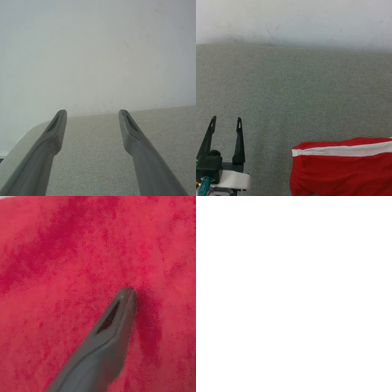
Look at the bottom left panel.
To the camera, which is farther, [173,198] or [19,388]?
[19,388]

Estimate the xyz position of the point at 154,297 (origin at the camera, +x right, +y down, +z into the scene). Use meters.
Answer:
(0.021, 0.002, 0.106)

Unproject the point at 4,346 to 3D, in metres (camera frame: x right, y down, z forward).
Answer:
(-0.036, 0.021, 0.132)

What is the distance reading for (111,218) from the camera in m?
0.115

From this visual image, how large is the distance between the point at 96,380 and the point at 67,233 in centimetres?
6.5

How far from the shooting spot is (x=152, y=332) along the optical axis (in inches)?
4.18

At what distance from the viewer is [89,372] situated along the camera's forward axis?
7.6 centimetres

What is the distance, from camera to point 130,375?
0.111 metres

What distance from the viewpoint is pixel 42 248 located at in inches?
4.90

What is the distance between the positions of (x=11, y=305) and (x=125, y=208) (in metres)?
0.062

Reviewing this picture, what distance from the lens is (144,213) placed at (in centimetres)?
10.9

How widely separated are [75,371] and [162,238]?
0.057 metres

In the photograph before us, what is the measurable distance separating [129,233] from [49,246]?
33 millimetres

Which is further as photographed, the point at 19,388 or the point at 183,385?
the point at 19,388

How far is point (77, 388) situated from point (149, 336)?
42 millimetres

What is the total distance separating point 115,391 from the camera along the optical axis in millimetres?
114

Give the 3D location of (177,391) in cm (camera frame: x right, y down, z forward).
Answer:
(2.8, 3.6, 10.2)

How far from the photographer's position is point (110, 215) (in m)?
0.115

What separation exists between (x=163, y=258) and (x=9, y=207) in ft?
0.223

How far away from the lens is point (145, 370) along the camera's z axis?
108 millimetres

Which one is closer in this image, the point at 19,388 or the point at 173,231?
the point at 173,231
